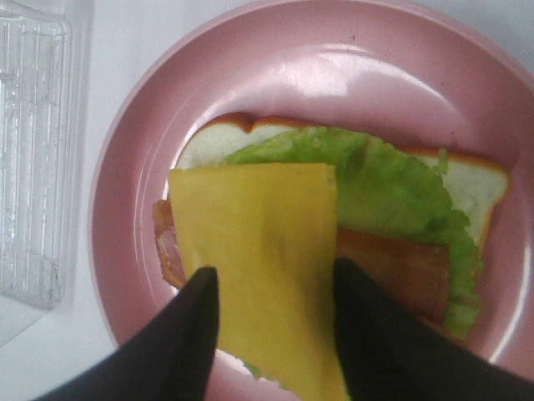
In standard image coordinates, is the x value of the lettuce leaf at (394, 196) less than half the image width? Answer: no
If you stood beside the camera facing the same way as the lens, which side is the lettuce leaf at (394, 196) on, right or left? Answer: right
